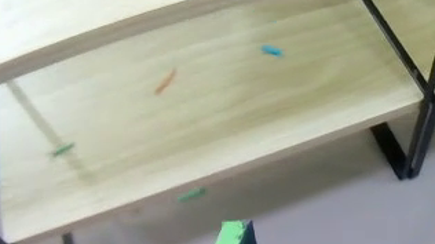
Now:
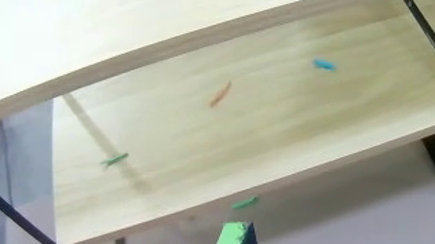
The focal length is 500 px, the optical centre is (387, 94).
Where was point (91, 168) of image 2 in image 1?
[37, 160]
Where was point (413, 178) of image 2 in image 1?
[360, 167]
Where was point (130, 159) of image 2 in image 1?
[75, 149]
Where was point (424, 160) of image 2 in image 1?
[372, 149]
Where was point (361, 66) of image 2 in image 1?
[310, 53]
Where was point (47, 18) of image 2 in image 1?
out of view
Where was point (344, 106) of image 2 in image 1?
[294, 93]
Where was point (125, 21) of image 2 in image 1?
[74, 3]
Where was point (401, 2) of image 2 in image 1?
out of view
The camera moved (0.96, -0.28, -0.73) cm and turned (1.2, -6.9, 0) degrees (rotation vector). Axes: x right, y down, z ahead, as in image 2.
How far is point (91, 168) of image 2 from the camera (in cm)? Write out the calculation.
Same point in image 1: (37, 160)
Lens distortion: too large to triangulate
Estimated depth ≈ 40.6 cm
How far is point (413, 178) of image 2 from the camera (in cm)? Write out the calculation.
Same point in image 1: (360, 167)
Lens distortion: small
With the camera's turn undone = (360, 167) rotated by (-1.2, 6.9, 0) degrees = (420, 178)
Disparity in x = 420 − 413 = 7 px, too small to triangulate
Estimated depth ≈ 58.9 cm
